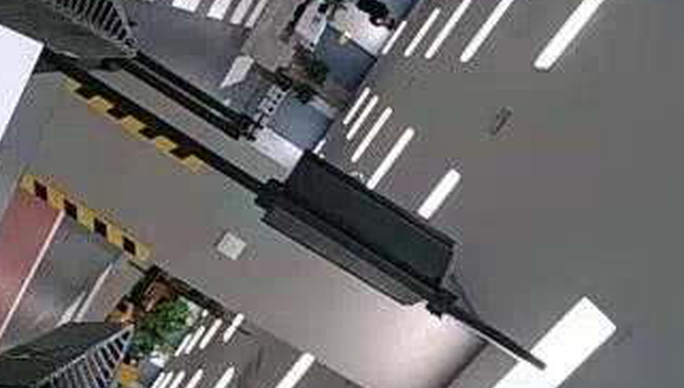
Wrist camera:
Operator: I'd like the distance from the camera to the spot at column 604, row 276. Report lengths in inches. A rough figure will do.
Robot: 90 in.
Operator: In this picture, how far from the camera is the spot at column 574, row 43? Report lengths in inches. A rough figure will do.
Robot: 152 in.
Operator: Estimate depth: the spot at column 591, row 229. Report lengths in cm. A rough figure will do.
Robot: 254 cm.
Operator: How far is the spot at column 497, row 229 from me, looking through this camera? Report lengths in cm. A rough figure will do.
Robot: 332 cm.
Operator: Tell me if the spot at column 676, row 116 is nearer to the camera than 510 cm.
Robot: Yes.
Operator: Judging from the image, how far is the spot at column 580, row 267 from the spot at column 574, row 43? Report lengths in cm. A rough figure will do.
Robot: 221 cm.
